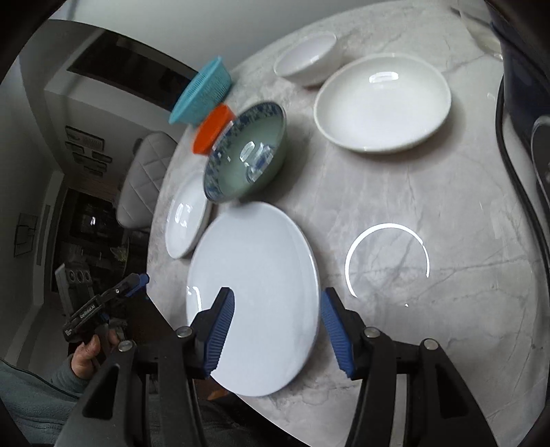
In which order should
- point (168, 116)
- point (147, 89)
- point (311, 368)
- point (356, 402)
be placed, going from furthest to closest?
point (147, 89) → point (168, 116) → point (311, 368) → point (356, 402)

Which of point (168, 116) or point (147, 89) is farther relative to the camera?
point (147, 89)

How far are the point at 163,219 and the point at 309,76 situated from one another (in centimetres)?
50.4

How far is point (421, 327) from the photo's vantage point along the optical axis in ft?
0.377

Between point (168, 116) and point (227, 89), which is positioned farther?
point (168, 116)

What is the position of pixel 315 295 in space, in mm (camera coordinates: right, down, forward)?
(32, 47, 163)

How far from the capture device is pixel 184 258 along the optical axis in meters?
0.376

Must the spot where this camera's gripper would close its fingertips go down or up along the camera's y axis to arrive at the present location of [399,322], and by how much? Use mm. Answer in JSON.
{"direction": "down", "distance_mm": 27}

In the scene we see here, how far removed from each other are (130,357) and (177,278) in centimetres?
35.9

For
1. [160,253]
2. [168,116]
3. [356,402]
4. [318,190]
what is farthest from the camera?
[168,116]

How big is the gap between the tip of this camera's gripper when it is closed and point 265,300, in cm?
9.4

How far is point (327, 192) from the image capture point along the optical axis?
20.0cm

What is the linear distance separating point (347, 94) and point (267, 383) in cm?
33.7

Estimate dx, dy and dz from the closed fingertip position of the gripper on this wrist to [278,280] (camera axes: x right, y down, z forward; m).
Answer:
(0.001, 0.007, 0.081)

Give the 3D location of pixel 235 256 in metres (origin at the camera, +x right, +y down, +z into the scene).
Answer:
(-0.049, 0.024, 0.252)

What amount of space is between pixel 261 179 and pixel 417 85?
0.701ft

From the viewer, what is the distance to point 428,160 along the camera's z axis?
0.137 m

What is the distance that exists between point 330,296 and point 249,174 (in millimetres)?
222

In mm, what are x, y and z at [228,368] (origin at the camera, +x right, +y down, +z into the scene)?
(-56, 157, 212)

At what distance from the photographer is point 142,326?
8.225 ft

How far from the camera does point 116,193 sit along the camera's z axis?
10.907 ft

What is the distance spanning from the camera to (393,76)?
0.561ft

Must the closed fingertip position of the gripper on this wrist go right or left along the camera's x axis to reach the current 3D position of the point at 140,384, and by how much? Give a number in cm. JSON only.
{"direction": "left", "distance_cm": 5.0}

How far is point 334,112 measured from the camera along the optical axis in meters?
0.212

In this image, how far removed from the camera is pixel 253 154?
28.4 cm

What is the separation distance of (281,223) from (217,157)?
0.547 feet

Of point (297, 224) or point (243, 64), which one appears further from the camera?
point (243, 64)
